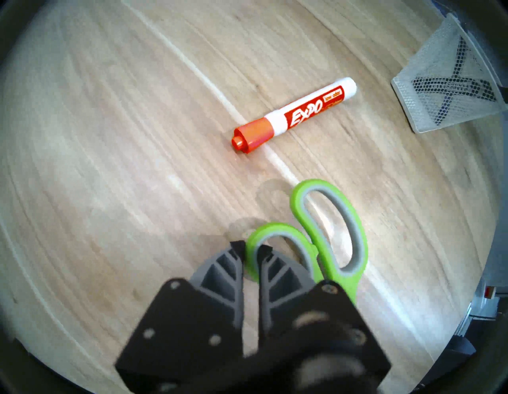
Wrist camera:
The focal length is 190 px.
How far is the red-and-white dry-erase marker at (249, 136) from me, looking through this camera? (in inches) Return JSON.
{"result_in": 4.9}
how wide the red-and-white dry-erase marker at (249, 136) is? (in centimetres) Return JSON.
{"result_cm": 1.6}
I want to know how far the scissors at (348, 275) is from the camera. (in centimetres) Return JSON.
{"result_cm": 11.8}
